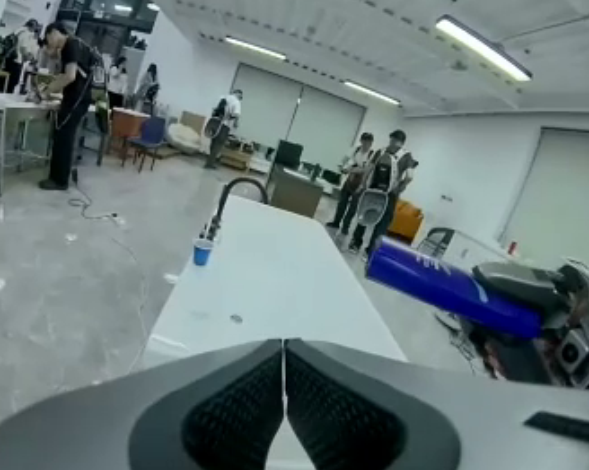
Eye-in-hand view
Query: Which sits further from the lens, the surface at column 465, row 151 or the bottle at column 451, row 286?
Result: surface at column 465, row 151
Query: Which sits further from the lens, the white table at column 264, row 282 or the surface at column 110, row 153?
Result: surface at column 110, row 153
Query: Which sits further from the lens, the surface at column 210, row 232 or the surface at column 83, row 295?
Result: surface at column 83, row 295
